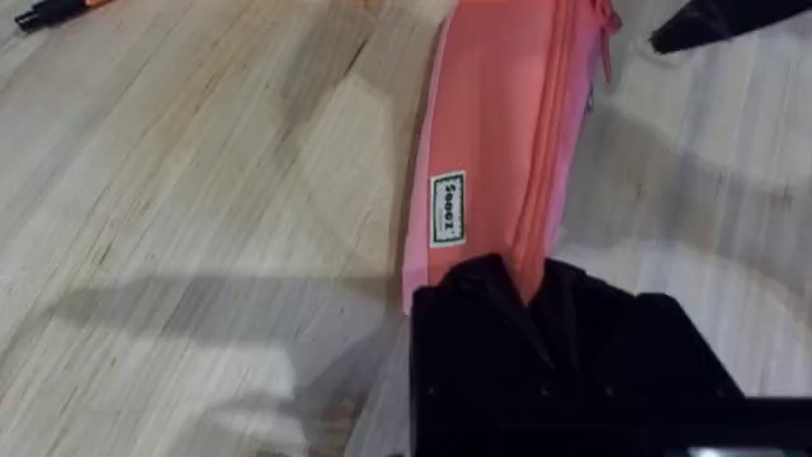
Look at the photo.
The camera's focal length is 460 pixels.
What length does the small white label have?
3.4 centimetres
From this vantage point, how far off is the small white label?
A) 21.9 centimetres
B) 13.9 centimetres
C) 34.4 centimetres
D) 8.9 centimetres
A
